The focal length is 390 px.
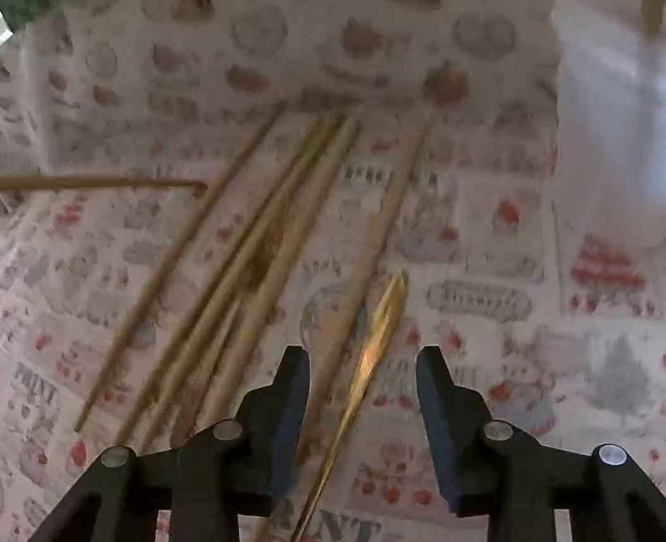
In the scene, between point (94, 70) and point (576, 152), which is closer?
point (576, 152)

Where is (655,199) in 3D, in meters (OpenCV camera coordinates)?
(0.131, -0.028, 0.115)

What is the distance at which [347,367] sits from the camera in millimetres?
147

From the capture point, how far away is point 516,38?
169mm

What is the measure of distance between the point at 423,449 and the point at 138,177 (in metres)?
0.25

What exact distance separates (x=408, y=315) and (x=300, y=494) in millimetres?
82

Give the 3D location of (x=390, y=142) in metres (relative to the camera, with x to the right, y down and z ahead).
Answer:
(0.033, -0.075, 0.214)

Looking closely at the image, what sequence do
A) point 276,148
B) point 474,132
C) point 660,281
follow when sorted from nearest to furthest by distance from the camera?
point 660,281, point 474,132, point 276,148

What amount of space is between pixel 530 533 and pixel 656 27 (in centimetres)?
13.0

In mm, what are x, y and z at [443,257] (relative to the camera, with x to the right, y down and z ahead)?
(48, -6, 165)

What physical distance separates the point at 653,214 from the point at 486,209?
8.2cm

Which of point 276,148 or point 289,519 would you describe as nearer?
point 289,519

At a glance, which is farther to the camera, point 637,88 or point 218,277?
point 218,277

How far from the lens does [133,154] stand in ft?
0.89

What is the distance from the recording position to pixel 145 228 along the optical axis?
21.8 centimetres

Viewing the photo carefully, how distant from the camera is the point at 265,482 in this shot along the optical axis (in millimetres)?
65

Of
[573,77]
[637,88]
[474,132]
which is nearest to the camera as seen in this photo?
[637,88]

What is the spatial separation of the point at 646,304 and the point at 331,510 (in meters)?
0.15

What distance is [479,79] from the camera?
200 millimetres

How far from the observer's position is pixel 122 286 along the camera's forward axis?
0.641 feet

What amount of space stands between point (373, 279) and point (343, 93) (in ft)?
0.44

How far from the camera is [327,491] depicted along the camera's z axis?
121 millimetres

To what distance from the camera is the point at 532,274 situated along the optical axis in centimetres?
15.0
